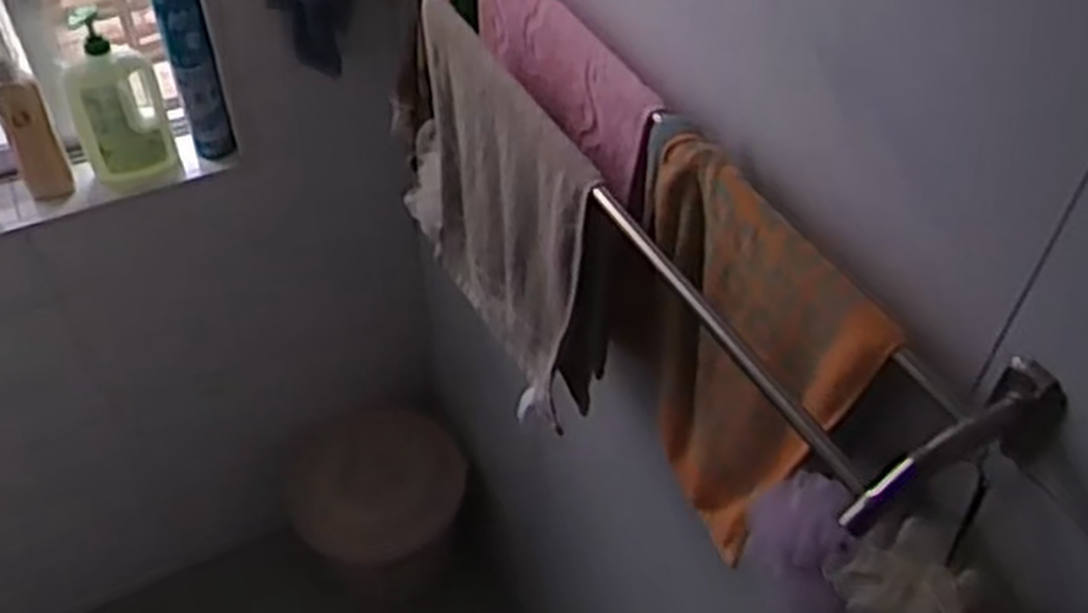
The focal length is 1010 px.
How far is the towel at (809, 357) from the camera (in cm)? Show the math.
Opposite edges: (647, 174), (864, 391)
Real size: about 25.8 cm
Apparent size = sqrt((864 - 647)^2 + (391 - 174)^2) = 307 px
Depth = focal length * real size / apparent size = 1010 * 25.8 / 307 = 84.9 cm
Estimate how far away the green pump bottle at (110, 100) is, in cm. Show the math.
Opposite edges: (82, 6), (133, 183)
Real size: about 27.0 cm
Apparent size = sqrt((133 - 82)^2 + (183 - 6)^2) = 184 px
Depth = focal length * real size / apparent size = 1010 * 27.0 / 184 = 148.2 cm
